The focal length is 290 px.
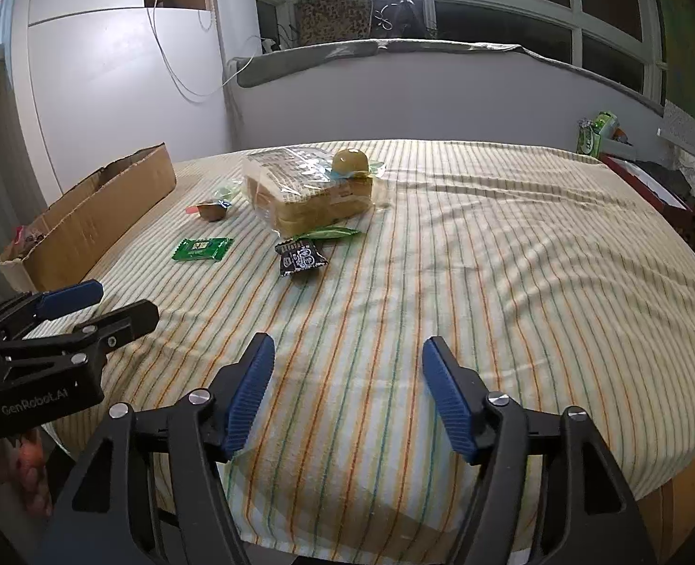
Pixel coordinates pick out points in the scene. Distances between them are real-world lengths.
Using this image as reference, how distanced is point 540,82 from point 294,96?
2.332ft

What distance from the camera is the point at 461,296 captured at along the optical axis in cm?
14.5

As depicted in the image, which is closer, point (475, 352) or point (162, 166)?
point (475, 352)

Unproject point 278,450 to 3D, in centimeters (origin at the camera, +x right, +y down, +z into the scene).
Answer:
(-2.6, 6.4, 9.6)

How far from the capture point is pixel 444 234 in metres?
0.187

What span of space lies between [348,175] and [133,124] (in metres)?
0.518

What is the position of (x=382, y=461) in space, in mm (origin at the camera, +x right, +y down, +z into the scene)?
(12, 64, 90)

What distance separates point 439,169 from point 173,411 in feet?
0.982

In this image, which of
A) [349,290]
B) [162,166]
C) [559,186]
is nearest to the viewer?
[349,290]

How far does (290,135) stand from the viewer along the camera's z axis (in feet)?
2.524

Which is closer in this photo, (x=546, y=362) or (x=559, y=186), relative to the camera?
(x=546, y=362)

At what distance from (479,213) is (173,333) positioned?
8.99 inches

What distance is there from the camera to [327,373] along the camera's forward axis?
0.120m

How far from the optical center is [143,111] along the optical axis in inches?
16.21

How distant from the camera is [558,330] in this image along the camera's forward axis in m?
0.118

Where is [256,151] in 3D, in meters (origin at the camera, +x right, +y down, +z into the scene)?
(-0.134, -0.189, 0.381)

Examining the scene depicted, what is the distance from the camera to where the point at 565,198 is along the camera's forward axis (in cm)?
21.9

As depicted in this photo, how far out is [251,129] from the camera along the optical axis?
0.765 m

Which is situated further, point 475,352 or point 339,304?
point 339,304

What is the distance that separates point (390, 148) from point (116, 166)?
1.362ft

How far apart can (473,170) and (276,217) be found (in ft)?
0.691

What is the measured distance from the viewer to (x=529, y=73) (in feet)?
1.721

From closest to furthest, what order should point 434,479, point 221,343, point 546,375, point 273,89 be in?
point 434,479 → point 546,375 → point 221,343 → point 273,89
